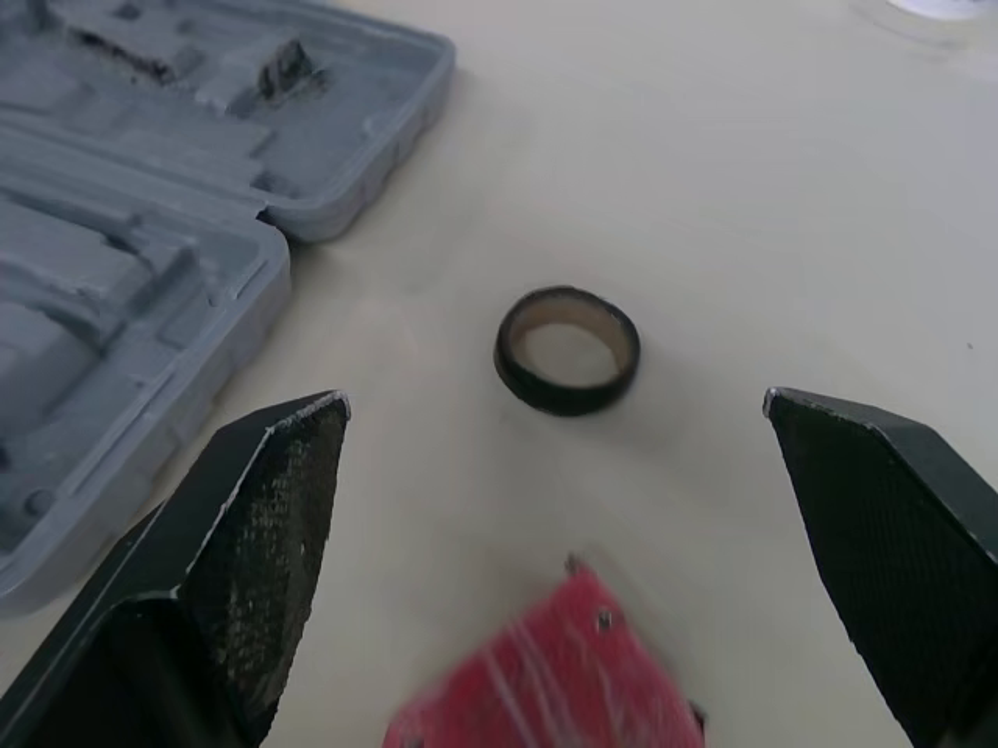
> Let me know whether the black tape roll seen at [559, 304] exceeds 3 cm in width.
yep
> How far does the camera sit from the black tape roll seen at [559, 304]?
Somewhere near 0.198 m.
